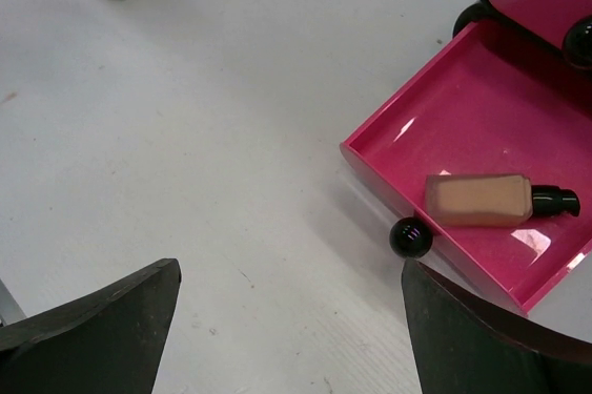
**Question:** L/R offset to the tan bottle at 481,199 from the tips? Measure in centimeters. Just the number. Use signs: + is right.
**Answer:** 13

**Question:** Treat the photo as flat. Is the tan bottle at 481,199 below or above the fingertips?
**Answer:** above

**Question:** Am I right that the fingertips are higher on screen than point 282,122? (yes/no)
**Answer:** no

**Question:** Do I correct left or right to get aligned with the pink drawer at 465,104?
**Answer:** right

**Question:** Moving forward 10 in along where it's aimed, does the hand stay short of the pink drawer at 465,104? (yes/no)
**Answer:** no

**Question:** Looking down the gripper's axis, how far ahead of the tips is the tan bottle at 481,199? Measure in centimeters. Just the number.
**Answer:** 11

